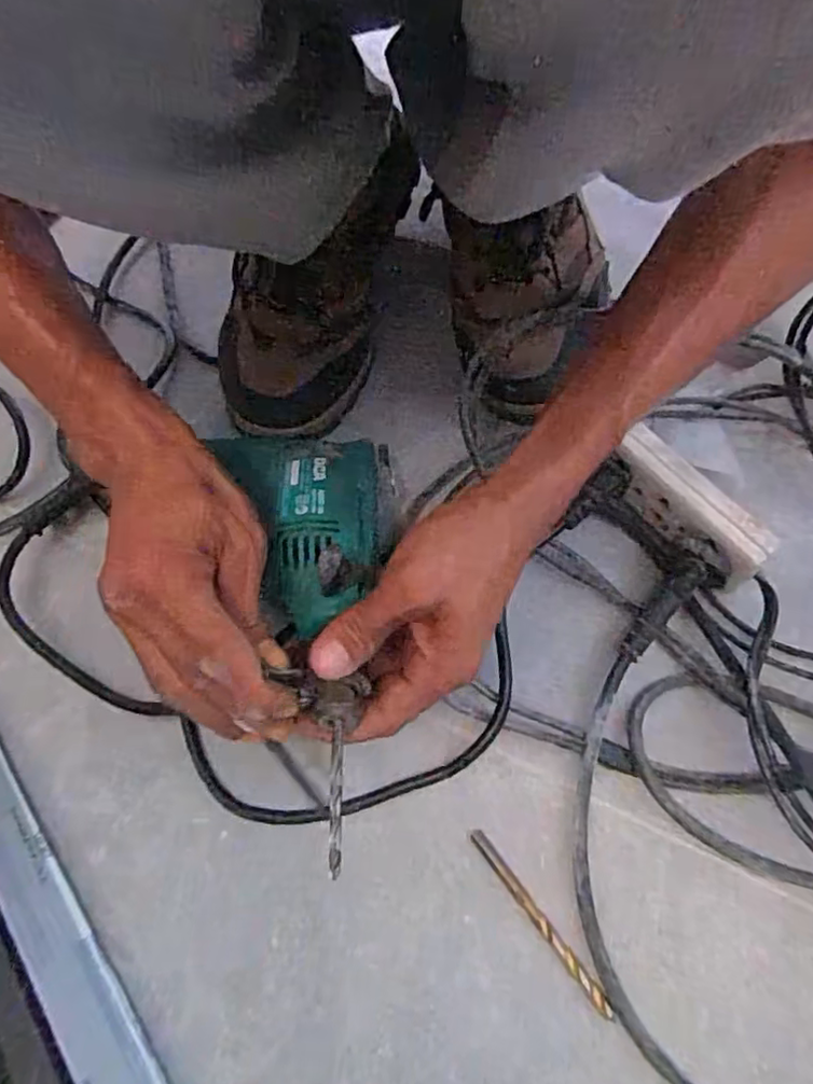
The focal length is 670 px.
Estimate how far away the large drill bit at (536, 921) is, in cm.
31.5
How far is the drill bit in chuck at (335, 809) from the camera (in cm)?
26.6
